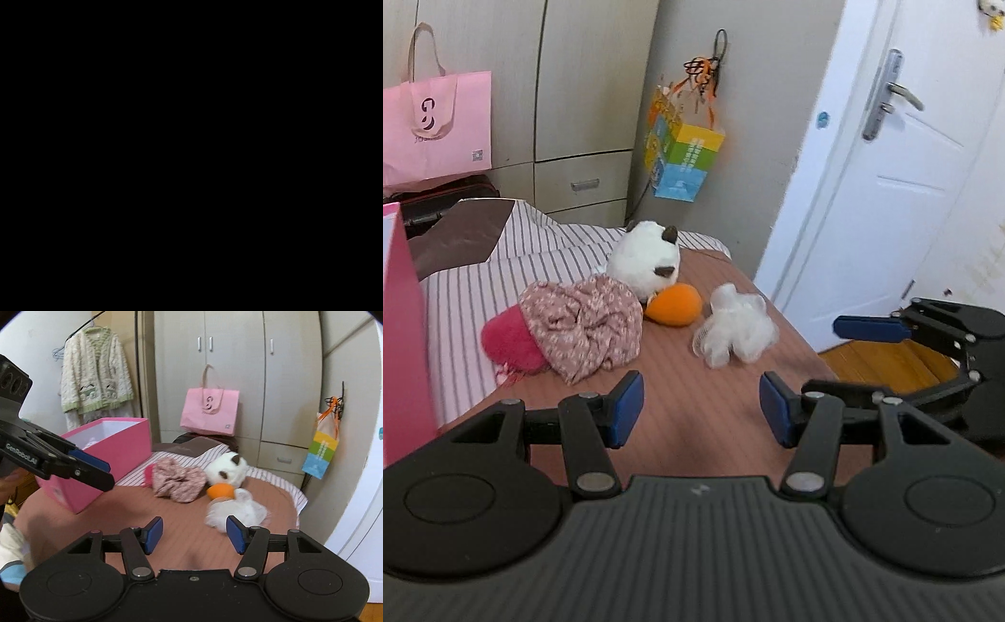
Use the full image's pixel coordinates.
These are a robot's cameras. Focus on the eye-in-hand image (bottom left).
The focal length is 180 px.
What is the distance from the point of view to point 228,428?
0.91m

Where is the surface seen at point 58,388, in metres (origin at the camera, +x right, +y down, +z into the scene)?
(-1.275, -0.869, 1.148)

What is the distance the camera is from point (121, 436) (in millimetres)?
372

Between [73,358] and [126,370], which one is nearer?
[73,358]

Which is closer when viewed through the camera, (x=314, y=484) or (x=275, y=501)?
(x=275, y=501)

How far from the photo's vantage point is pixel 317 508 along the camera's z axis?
0.69m

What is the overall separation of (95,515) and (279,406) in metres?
1.04

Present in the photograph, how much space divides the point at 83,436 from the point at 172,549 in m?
0.45

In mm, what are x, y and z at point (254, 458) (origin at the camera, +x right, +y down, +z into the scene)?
(400, -148, 1123)

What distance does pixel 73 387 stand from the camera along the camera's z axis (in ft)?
2.73

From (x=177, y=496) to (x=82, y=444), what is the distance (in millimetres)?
378

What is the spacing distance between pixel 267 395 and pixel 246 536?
3.374 ft

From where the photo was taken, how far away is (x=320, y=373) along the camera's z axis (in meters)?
0.69

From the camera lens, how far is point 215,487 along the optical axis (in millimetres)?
319

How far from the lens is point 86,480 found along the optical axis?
0.445 feet

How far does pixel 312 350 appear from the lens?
24.75 inches

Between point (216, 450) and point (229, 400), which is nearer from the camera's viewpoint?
point (216, 450)
